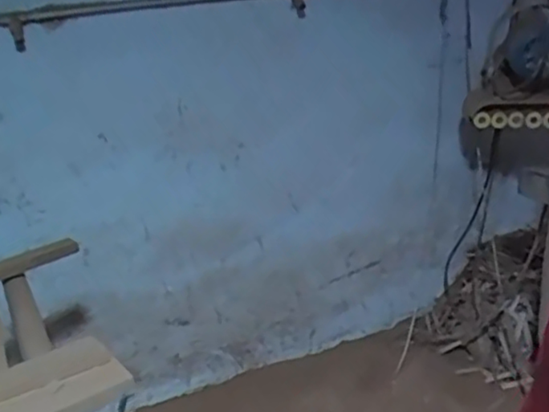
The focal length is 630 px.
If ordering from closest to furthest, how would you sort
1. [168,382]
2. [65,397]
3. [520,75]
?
[65,397]
[520,75]
[168,382]

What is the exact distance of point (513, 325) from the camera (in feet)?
8.00

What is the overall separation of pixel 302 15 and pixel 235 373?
52.59 inches

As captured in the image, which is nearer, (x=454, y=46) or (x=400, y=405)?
(x=400, y=405)

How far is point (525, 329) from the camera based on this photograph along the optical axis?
7.861ft

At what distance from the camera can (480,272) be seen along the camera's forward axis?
8.811 ft

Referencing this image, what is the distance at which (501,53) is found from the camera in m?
2.14

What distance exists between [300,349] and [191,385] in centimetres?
44.5

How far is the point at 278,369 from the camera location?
2.38m

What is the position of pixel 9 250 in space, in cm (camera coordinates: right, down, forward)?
(-86.0, 14.3, 201.8)

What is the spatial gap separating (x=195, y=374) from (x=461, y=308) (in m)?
1.11

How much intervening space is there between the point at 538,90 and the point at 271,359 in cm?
134.0

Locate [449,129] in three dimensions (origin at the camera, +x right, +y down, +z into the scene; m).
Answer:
(0.703, -0.306, 2.582)

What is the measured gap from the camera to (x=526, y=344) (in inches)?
93.36

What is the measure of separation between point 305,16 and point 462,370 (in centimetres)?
139.1

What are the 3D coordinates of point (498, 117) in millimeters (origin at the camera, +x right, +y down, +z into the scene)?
(726, -286, 2090)

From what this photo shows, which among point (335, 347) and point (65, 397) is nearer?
point (65, 397)

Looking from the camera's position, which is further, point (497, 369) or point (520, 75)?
point (497, 369)

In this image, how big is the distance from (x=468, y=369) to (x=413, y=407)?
12.82 inches

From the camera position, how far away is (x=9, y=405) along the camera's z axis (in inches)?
31.89

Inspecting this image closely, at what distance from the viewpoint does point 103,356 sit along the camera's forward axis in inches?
34.29

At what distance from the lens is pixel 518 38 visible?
209.9 cm

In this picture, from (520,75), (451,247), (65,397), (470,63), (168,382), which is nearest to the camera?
(65,397)
